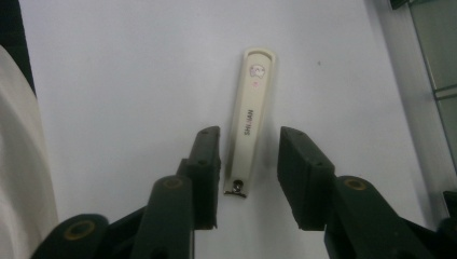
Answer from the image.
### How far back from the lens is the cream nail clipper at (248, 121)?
It's about 109 mm away.

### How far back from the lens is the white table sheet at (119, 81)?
It's about 118 mm away.

